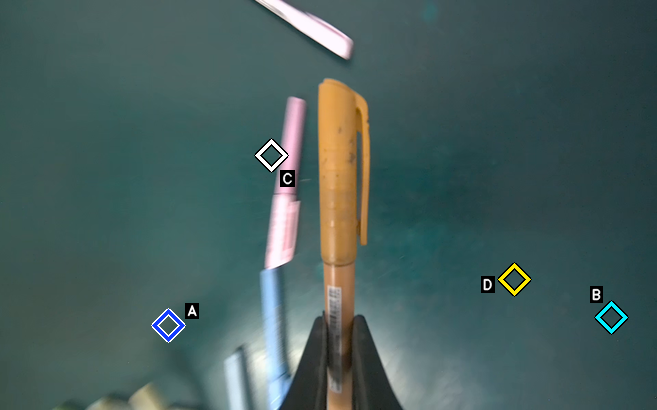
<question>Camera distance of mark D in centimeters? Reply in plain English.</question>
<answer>Maybe 16.2 centimetres.</answer>
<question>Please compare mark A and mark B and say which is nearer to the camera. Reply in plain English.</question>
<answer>The closer one is mark B.</answer>
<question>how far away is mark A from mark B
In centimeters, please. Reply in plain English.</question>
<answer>Estimated: 35.3 centimetres.</answer>
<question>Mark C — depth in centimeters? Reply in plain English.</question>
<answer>Looks like 21.3 centimetres.</answer>
